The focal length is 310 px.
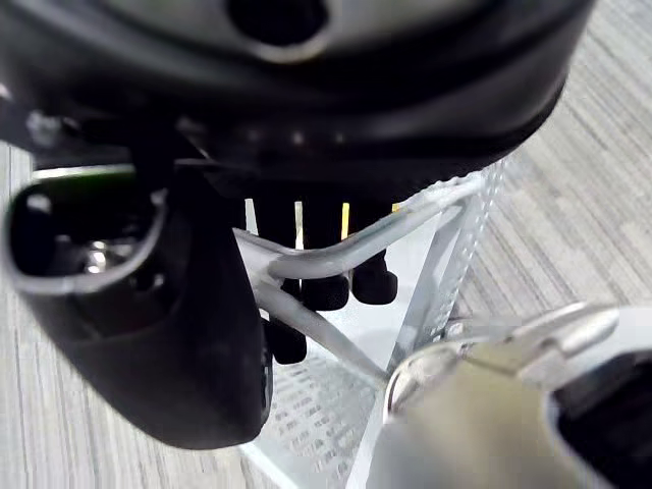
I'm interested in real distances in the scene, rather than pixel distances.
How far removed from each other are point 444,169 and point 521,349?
0.14 m

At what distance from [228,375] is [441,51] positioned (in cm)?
6.8

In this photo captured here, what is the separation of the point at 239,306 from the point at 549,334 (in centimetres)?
18.5

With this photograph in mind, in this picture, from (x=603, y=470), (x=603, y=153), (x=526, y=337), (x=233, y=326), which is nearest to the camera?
(x=233, y=326)

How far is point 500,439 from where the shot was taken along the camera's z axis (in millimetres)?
122

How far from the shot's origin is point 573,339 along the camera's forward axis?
15.9 centimetres

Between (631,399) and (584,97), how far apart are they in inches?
29.09

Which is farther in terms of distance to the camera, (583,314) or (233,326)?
(583,314)

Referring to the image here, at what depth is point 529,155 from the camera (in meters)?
0.62

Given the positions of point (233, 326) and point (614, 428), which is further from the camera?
point (614, 428)

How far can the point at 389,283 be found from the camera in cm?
13.2

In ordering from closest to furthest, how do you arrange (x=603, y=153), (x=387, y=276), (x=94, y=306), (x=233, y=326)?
(x=94, y=306) → (x=233, y=326) → (x=387, y=276) → (x=603, y=153)

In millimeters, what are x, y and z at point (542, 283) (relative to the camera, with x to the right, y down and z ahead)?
(375, 62, 550)

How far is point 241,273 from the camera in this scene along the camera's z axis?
0.07 m

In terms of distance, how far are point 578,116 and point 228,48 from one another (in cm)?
80.2

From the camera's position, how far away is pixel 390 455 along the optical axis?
14.2 cm

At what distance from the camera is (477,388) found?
0.459 feet

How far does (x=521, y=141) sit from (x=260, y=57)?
56 millimetres

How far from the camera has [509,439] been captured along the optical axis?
0.12 m

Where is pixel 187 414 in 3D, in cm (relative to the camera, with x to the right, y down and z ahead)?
(-2.9, 3.3, 6.2)

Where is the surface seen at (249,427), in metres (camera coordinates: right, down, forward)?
(-0.021, 0.045, 0.077)

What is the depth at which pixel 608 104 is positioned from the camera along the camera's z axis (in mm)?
604

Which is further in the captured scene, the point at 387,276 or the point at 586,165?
the point at 586,165
